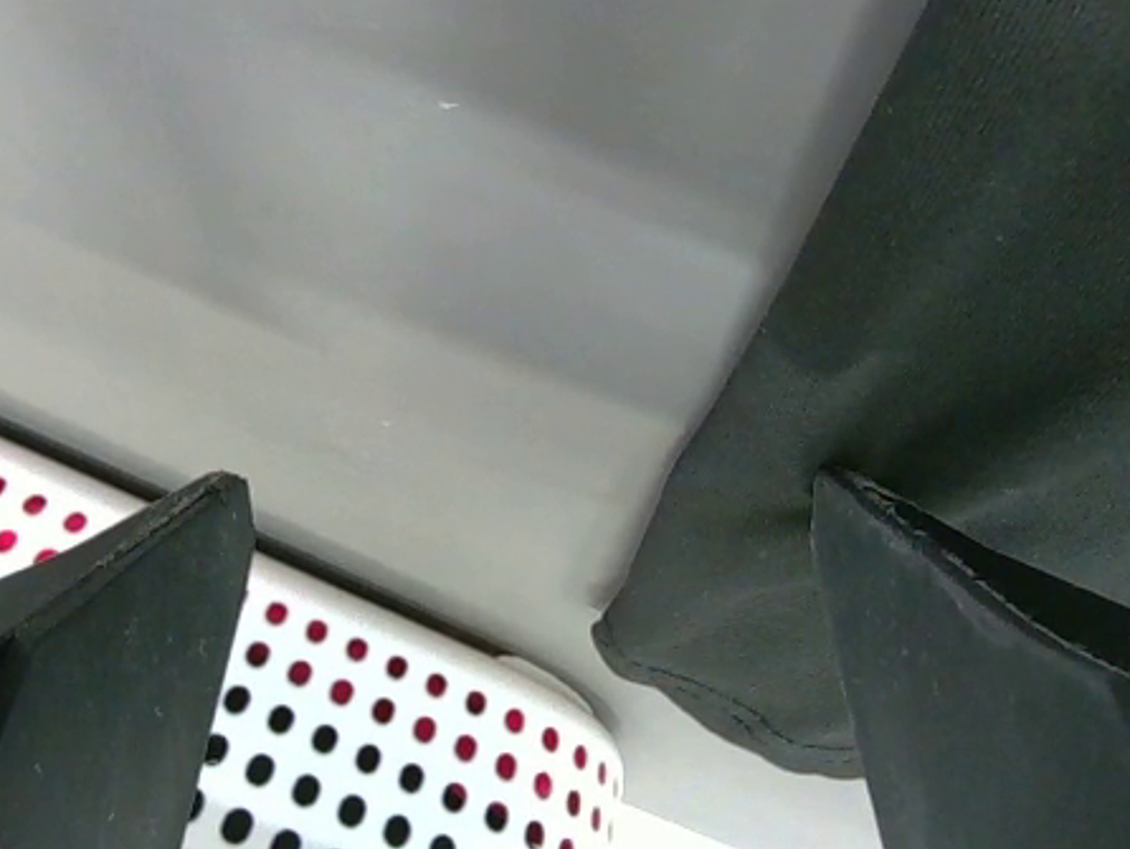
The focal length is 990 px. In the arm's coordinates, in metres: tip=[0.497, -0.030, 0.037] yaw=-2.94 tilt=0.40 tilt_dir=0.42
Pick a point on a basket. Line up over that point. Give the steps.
Basket: at (411, 748)
Spot straight below the gripper: (568, 410)
Gap right in the image ≈ -0.025 m
Gap up in the image ≈ -0.113 m
Image right, in the arm's axes = (cos(yaw), sin(yaw)) = (cos(-2.94), sin(-2.94)) = (-0.980, -0.200)
Image up, in the arm's axes = (-sin(yaw), cos(yaw)) = (0.200, -0.980)
Move = gap right * image right + gap up * image up = -0.025 * (-0.980, -0.200) + (-0.113) * (0.200, -0.980) = (0.002, 0.116) m
Target = tip + move = (0.497, -0.030) + (0.002, 0.116) = (0.499, 0.086) m
Length of the move = sqrt(0.002^2 + 0.116^2) = 0.116 m
Lined up before moving (within 0.02 m)? 0.116 >= 0.02, so no
